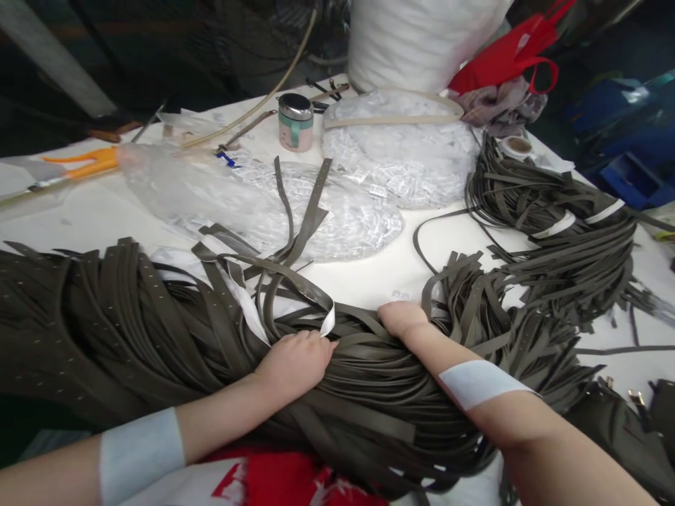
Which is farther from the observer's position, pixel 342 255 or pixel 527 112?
pixel 527 112

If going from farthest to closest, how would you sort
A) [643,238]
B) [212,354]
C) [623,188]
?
[623,188] → [643,238] → [212,354]

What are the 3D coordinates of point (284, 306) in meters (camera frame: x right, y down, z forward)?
(-0.113, 0.156, 0.511)

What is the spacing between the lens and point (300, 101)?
51.6cm

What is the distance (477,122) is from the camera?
58.4 cm

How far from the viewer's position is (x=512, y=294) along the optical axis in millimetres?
617

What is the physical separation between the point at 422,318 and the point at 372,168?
49.7cm

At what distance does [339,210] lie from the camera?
0.52 m

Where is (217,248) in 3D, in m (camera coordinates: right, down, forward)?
(-0.240, -0.011, 0.489)

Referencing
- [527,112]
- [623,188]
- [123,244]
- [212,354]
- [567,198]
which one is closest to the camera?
[212,354]

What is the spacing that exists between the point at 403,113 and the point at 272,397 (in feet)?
2.78

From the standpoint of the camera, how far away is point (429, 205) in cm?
64.4

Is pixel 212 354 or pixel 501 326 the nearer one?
pixel 212 354

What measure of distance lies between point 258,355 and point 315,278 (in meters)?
0.24

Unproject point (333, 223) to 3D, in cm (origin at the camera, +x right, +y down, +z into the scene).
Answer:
(-0.6, -9.3, 52.3)

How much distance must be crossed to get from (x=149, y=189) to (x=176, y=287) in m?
0.25

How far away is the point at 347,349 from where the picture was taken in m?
0.36

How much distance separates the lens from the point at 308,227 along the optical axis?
499mm

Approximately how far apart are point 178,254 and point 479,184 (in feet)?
2.79

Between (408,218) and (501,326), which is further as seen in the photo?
(408,218)

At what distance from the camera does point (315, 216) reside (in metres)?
0.51

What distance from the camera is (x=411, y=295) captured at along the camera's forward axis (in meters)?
0.56

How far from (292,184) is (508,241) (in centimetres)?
72.9
